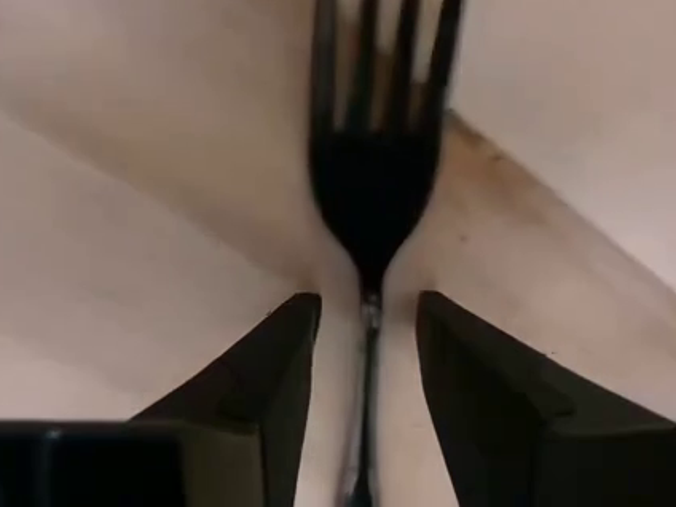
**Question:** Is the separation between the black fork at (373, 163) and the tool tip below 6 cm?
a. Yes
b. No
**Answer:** a.

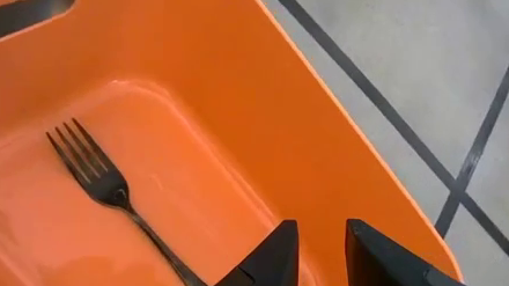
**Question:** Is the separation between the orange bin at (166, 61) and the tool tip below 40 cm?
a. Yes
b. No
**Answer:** a.

